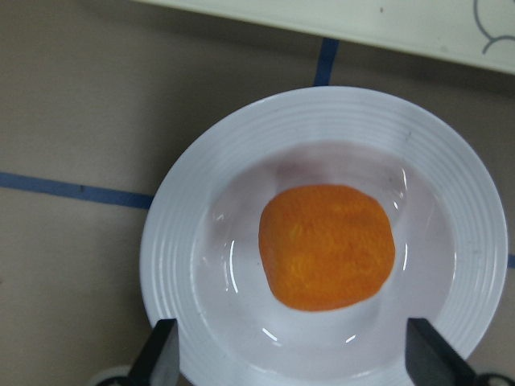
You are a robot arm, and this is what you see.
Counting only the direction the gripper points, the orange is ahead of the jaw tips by 2.3 centimeters.
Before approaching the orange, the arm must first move 2.0 centimeters to the right and 3.0 centimeters up.
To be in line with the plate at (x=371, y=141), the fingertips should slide 5.0 centimeters to the right.
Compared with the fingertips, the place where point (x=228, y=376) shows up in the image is lower.
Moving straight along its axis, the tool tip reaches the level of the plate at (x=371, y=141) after 6.2 centimeters.
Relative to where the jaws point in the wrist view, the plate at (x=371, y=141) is 8.1 centimeters up.
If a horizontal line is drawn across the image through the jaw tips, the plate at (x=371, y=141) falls above it.
